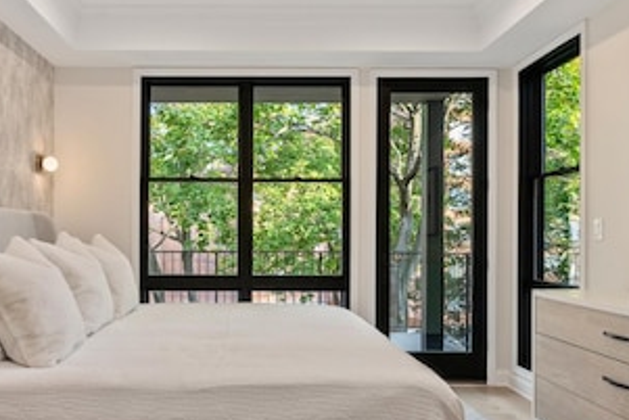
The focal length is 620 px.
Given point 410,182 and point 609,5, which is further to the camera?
point 410,182

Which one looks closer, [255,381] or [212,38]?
[255,381]

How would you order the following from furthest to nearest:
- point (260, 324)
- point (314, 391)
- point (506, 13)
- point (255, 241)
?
1. point (255, 241)
2. point (506, 13)
3. point (260, 324)
4. point (314, 391)

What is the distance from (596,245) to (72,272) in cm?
290

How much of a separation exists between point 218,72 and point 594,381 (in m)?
3.34

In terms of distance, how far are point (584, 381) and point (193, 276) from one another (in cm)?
289

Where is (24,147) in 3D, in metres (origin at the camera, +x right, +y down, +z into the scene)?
(-1.93, -0.41, 3.97)

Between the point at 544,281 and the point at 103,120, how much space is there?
3457 millimetres

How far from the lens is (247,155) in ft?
16.1

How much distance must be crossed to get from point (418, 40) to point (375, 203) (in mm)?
1208

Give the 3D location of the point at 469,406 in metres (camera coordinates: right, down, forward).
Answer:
(1.01, 1.32, 4.23)

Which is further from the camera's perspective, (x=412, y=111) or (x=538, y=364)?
(x=412, y=111)

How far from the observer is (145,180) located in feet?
15.7

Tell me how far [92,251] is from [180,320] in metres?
0.78

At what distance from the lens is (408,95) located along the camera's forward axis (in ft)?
16.5

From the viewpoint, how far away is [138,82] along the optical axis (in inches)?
186

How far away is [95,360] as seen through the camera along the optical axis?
7.18 ft

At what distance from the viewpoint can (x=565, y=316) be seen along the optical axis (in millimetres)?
3044

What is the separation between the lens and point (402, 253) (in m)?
4.98

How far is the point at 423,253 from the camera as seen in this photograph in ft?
16.4

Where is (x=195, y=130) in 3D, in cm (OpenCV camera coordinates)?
(-96, -62, 490)

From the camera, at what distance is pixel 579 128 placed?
3.97 meters

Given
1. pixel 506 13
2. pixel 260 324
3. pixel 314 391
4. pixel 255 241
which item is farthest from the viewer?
pixel 255 241
